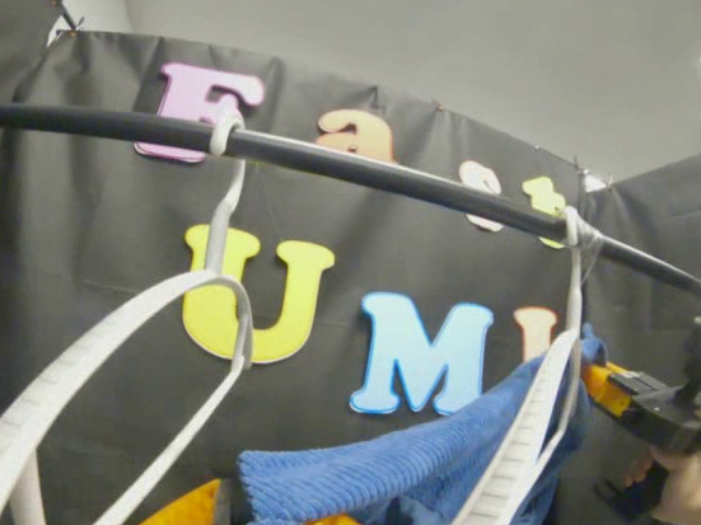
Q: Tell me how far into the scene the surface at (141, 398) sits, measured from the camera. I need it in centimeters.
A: 66.9 cm.
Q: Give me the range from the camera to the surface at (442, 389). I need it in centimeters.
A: 93.3 cm.
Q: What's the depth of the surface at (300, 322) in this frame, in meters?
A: 0.878 m.
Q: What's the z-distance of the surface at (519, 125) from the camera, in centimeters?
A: 315.2 cm.
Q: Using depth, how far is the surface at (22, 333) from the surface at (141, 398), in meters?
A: 0.290 m.
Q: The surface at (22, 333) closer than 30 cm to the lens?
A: No.
